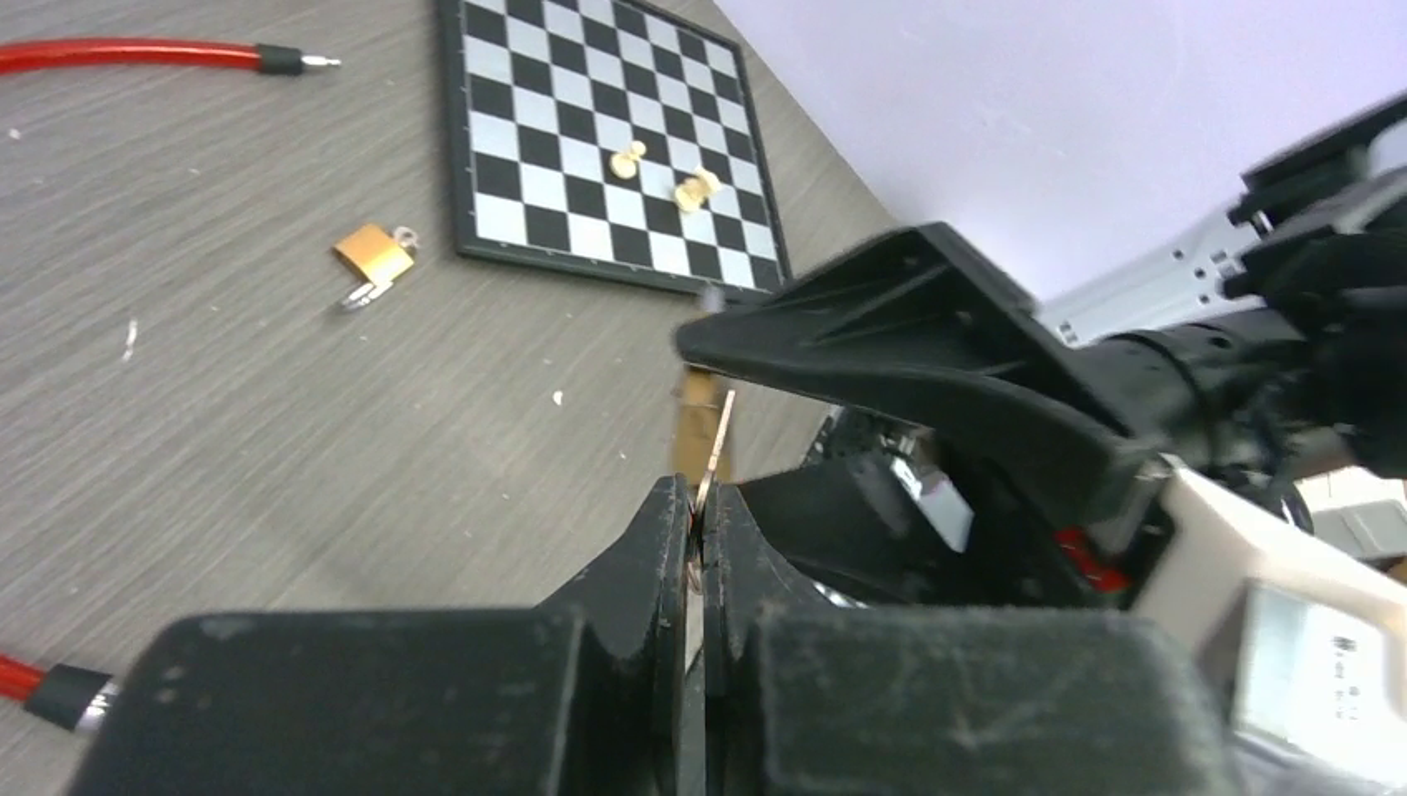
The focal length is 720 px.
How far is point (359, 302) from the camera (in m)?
0.45
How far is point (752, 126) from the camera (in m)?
0.72
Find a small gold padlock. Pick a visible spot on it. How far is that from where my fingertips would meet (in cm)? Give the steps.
Where the fingertips would meet: pixel (688, 488), depth: about 14.9 cm
Small gold padlock: pixel (379, 256), depth: about 45.3 cm
Ahead = object depth - fingertip depth = 45.3 - 14.9 = 30.4 cm
Right of the fingertips: about -20.3 cm
Down from the fingertips: about -11.0 cm
Distance = sqrt(ahead^2 + right^2 + down^2) = sqrt(30.4^2 + (-20.3)^2 + (-11.0)^2) = 38.2 cm
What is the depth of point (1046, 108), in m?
0.74
